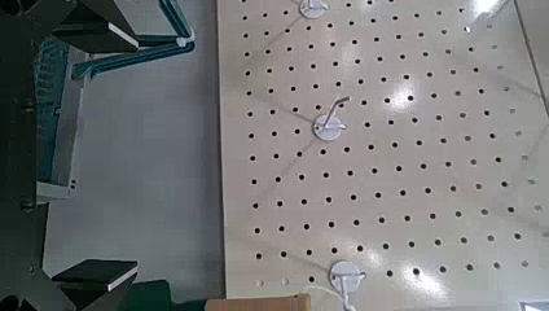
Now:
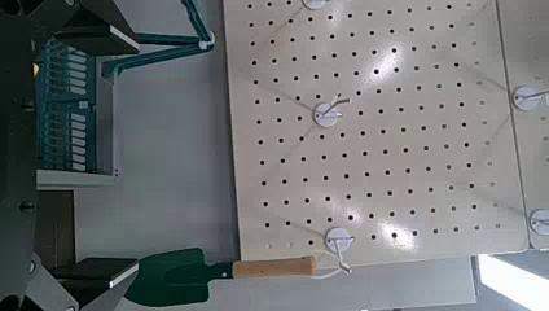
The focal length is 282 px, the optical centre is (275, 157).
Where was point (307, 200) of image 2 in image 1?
[307, 226]
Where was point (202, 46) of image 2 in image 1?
[181, 43]
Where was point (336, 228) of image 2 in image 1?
[342, 262]
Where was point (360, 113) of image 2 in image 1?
[367, 125]
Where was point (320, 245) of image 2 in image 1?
[323, 283]
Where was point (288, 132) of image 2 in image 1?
[284, 147]
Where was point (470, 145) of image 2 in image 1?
[503, 160]
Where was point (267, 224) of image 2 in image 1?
[258, 255]
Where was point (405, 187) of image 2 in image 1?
[427, 211]
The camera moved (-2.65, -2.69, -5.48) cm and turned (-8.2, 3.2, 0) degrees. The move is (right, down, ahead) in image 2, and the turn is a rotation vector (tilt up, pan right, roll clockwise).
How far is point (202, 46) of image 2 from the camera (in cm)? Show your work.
Match in image 1: (181, 43)
Lens distortion: small
With the camera's turn undone = (181, 43) rotated by (8.2, -3.2, 0) degrees = (155, -10)
Disparity in y = -10 - 46 = -56 px
Pixels from centre = -10 - 157 = -167 px
Depth = (focal length * move down - pixels from centre * move ahead) / disparity = (282 * (-2.69) - (-167) * (-5.48)) / (-56) = (-758.58 - 915.16) / (-56) = -1673.74 / (-56) = 29.9 cm
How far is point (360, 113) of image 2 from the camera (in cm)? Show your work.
Match in image 1: (367, 125)
Lens distortion: small
With the camera's turn undone = (367, 125) rotated by (8.2, -3.2, 0) degrees = (352, 84)
Disparity in y = 84 - 113 = -29 px
Pixels from centre = 84 - 157 = -73 px
Depth = (focal length * move down - pixels from centre * move ahead) / disparity = (282 * (-2.69) - (-73) * (-5.48)) / (-29) = (-758.58 - 400.04) / (-29) = -1158.62 / (-29) = 40.0 cm
